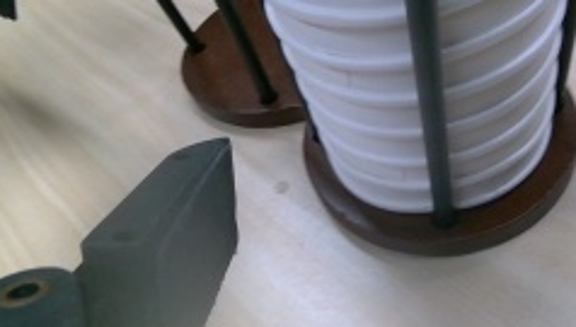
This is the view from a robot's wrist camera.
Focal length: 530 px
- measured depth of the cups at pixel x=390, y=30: 116 mm
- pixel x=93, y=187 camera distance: 256 mm
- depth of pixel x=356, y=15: 113 mm
